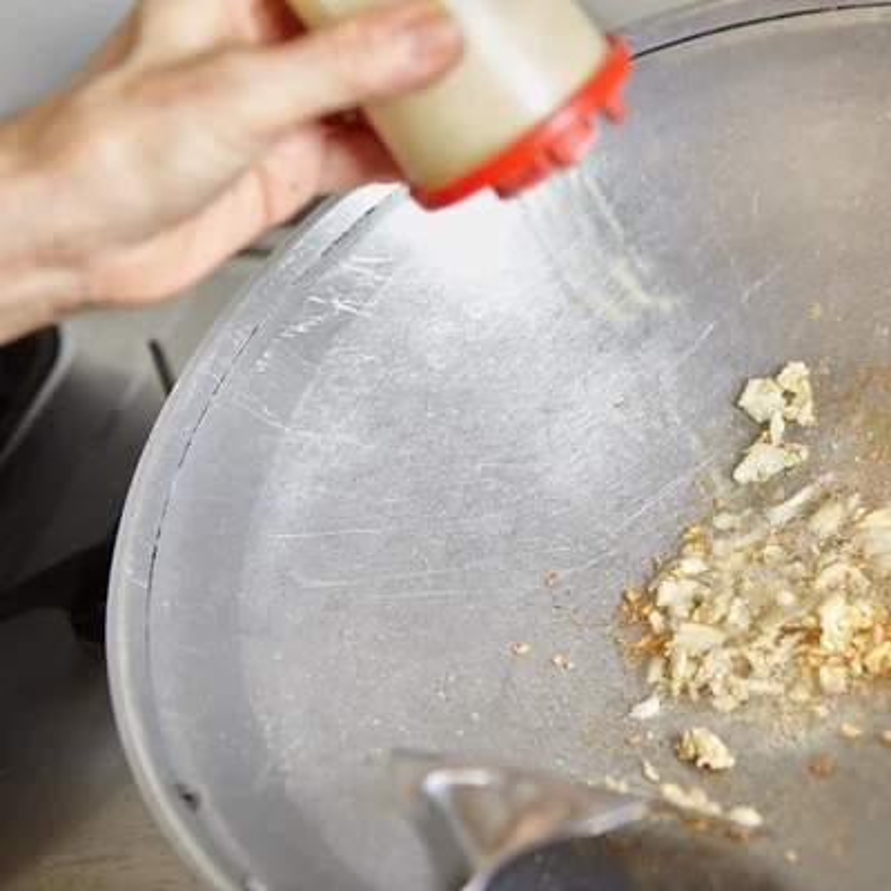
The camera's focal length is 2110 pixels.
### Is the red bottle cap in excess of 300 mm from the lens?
yes

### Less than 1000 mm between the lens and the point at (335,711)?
yes

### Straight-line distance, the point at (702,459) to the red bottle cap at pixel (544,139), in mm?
179

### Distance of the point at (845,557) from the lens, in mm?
653

